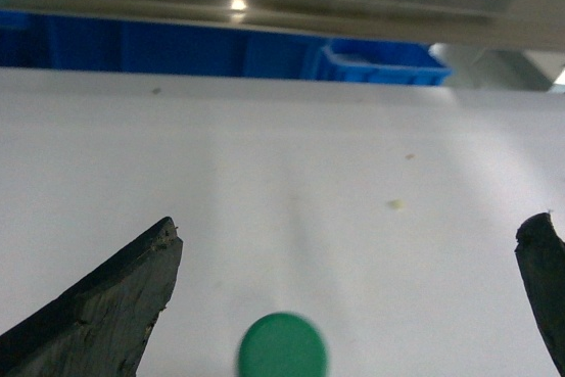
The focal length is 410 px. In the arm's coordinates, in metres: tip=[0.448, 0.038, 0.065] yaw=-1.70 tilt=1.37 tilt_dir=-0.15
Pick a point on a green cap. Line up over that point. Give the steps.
Green cap: pixel (282, 349)
Going straight down, the gripper lands at: (301, 361)
Error right in the image ≈ -0.008 m
Error up in the image ≈ 0.004 m
Image right, in the arm's axes = (cos(yaw), sin(yaw)) = (cos(-1.70), sin(-1.70)) = (-0.129, -0.992)
Image up, in the arm's axes = (-sin(yaw), cos(yaw)) = (0.992, -0.129)
Move = error right · image right + error up · image up = -0.008 · (-0.129, -0.992) + 0.004 · (0.992, -0.129) = (0.005, 0.007) m
Goal = tip + move = (0.448, 0.038) + (0.005, 0.007) = (0.453, 0.045) m
Distance to move = √(0.005² + 0.007²) = 0.009 m
Lined up before moving (within 0.02 m)? 0.009 < 0.02, so yes
